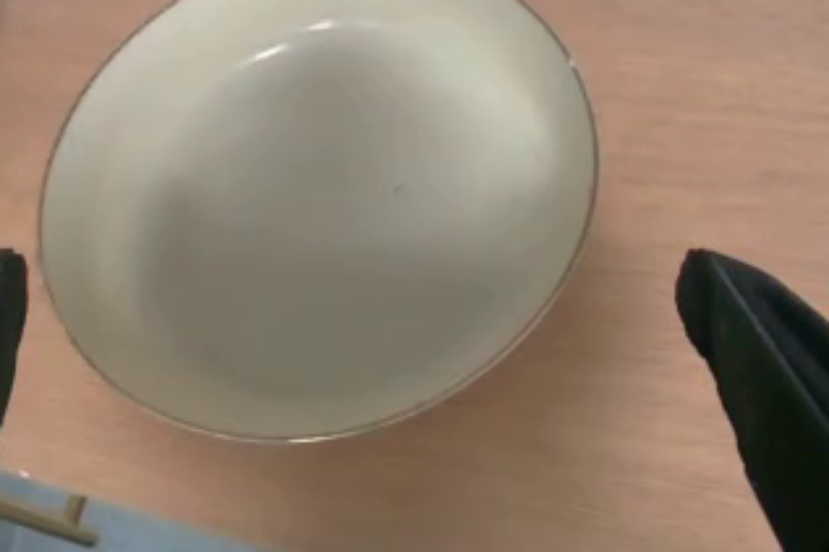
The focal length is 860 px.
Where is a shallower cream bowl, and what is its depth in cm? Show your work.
Pixel: (320, 192)
Edge pixels: (61, 324), (574, 67)
Span in the image = sqrt((574 - 61)**2 + (324 - 67)**2) = 574 px
Actual span ~ 15.3 cm
Distance = focal length * actual span / span in the image = 860 * 15.3 / 574 = 22.9 cm
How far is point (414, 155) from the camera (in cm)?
24.4
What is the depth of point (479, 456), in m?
0.201
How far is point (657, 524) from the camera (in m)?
0.187
